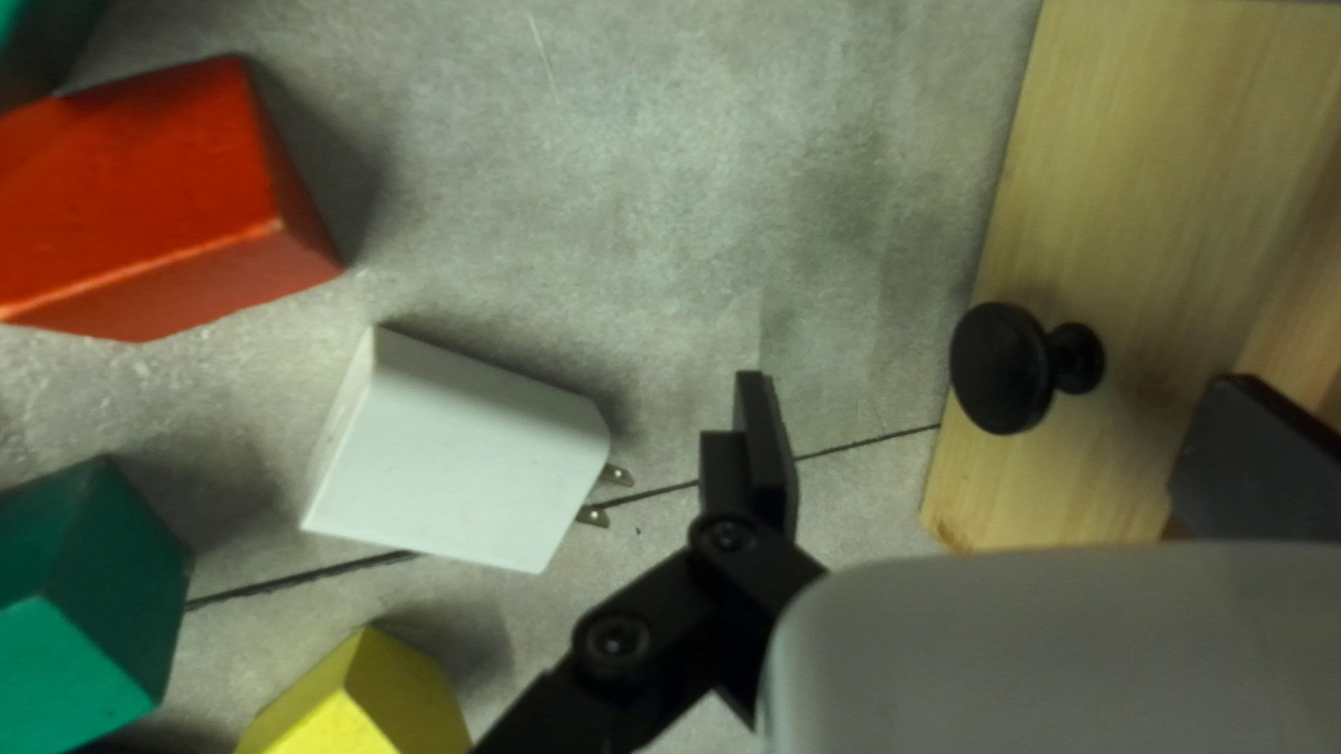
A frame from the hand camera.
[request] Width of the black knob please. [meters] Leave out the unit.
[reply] 0.033
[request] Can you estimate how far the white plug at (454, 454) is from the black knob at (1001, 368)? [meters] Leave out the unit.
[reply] 0.126
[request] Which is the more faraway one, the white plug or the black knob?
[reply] black knob
